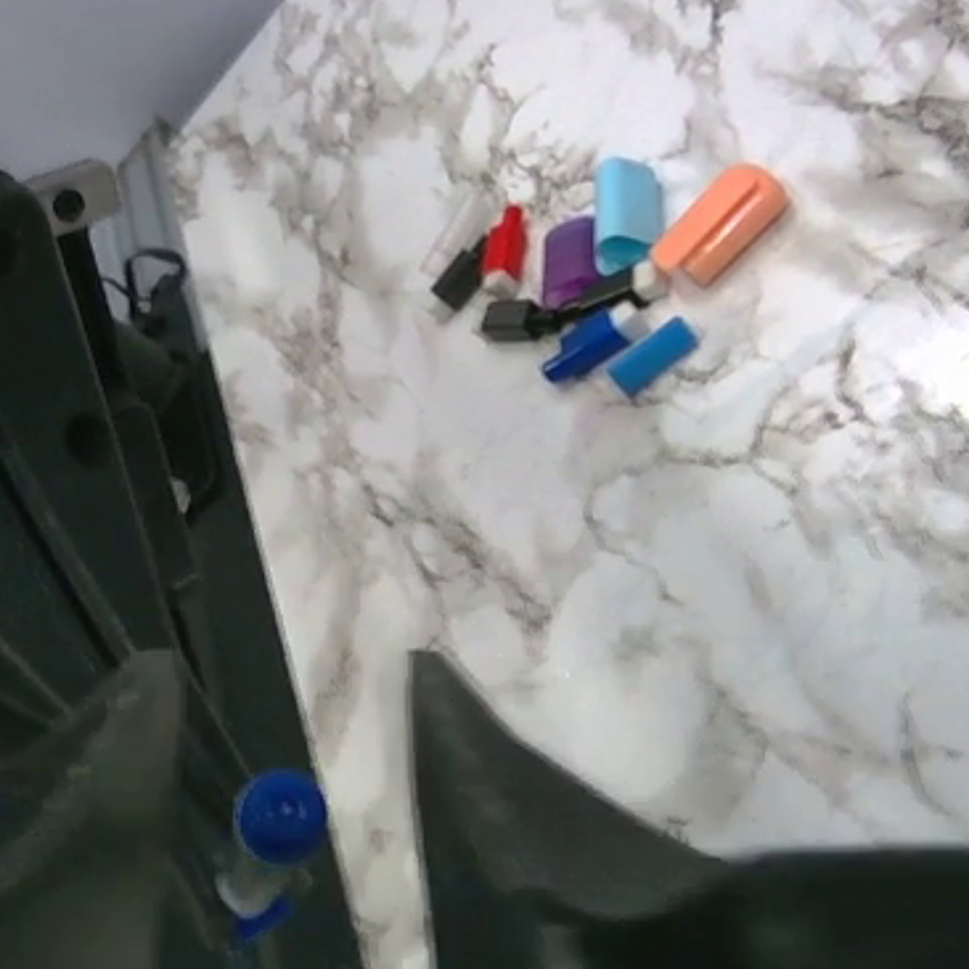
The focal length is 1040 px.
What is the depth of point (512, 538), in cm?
38.4
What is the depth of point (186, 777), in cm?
16.3
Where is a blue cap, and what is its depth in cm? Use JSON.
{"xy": [279, 814], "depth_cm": 10.9}
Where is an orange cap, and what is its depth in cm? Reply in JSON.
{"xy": [742, 199], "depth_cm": 34.1}
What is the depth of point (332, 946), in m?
0.38
